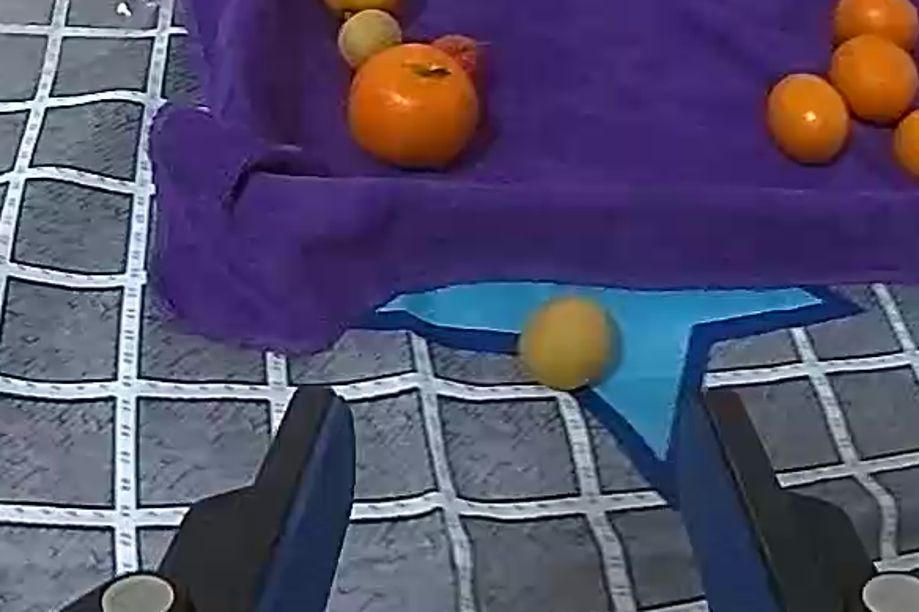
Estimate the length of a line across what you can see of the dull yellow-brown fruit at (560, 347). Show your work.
Real span ≈ 2.9 cm
Edges: (526, 371), (610, 315)
Apparent span = √((610 − 526)² + (371 − 315)²) = 101 px
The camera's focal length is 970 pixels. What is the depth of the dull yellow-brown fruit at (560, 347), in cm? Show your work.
Depth = focal length × real span / apparent span = 970 × 2.9 / 101 = 27.9 cm
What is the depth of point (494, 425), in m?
0.27
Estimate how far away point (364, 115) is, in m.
0.31
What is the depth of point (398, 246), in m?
0.28
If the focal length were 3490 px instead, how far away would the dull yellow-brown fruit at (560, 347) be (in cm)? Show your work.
Depth = focal length × real span / apparent span = 3490 × 2.9 / 101 = 100.2 cm
